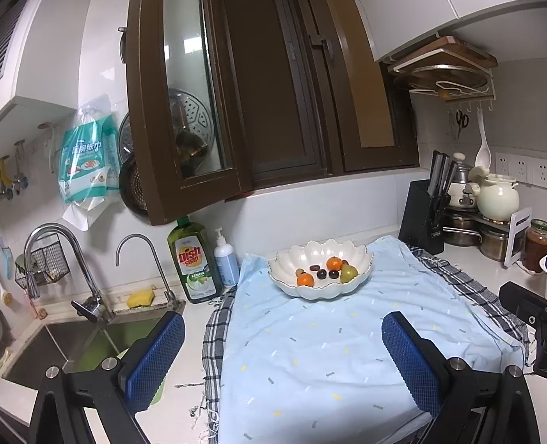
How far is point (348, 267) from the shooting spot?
0.58 metres

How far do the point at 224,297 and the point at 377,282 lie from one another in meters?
0.42

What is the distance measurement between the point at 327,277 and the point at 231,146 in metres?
0.45

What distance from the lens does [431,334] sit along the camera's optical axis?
0.35 m

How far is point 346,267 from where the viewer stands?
0.58m

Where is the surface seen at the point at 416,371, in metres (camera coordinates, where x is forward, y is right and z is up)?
(0.066, 0.055, -0.056)

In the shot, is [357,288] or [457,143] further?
[457,143]

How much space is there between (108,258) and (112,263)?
24mm

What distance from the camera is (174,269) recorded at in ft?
2.36

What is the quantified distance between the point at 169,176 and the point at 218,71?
0.36 m

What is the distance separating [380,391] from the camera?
266mm

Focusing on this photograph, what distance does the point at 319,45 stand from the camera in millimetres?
679

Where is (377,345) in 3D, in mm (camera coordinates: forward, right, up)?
(369, 192, -224)

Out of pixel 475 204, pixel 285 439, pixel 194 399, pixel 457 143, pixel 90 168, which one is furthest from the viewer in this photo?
pixel 457 143

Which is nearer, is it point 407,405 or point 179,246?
point 407,405

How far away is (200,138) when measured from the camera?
2.005 ft

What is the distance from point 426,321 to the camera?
0.39 metres

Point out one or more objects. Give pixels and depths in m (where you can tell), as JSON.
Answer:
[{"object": "green fruit", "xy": [348, 273]}, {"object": "light blue cloth", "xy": [309, 362], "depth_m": 0.369}, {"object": "white scalloped bowl", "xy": [358, 255], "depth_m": 0.653}, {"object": "sink", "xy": [68, 346]}, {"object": "dish soap bottle", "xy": [194, 260], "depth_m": 0.611}]
